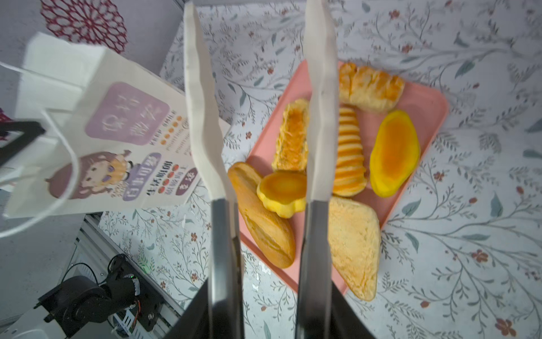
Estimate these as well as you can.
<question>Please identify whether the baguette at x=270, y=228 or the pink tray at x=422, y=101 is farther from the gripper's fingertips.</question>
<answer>The pink tray</answer>
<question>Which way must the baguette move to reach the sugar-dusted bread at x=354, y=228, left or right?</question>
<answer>Right</answer>
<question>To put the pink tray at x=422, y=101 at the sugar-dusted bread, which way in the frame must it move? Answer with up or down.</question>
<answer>Down</answer>
